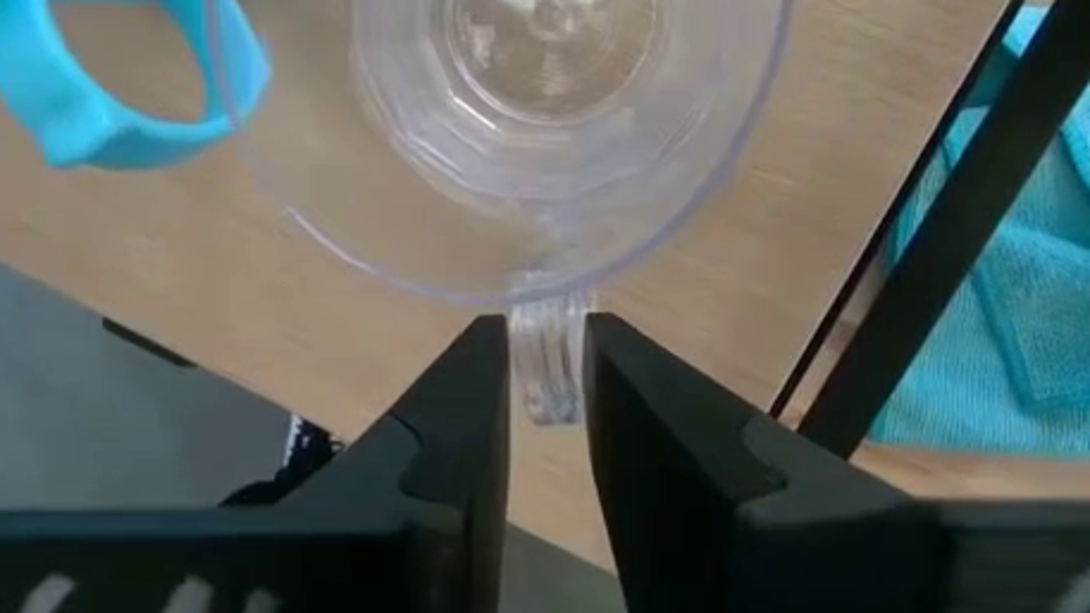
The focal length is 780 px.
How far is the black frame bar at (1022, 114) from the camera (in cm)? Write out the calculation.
Real size ≈ 1.1 cm
Endpoints: (997, 98), (1056, 136)
Apparent size = √((1056 - 997)² + (136 - 98)²) = 70 px
Distance from the camera = focal length × real size / apparent size = 780 × 1.1 / 70 = 12.3 cm
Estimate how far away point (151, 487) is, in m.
1.301
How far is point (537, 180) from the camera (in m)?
0.176
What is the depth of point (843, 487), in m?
0.061
